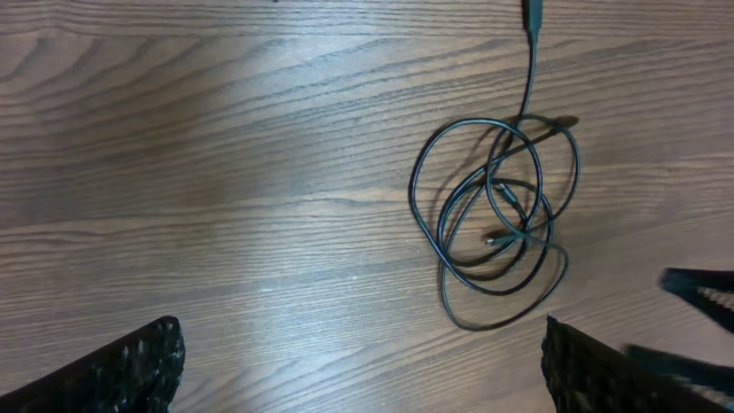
Given the surface at <194, 165> and the surface at <139, 349>, the farther one from the lens is the surface at <194, 165>.
The surface at <41, 188> and the surface at <139, 349> are 26 centimetres apart.
The surface at <613, 37> sits 34 centimetres from the camera.
As the crow flies, the surface at <345, 189> to the surface at <36, 118> is 22 centimetres.
The vector from the surface at <194, 165> to the surface at <613, 37> has a length of 38 centimetres.
Along the camera's viewing axis, the surface at <36, 118> is 24 centimetres out.
Seen from the camera, the surface at <41, 188> lies at a depth of 26 centimetres.
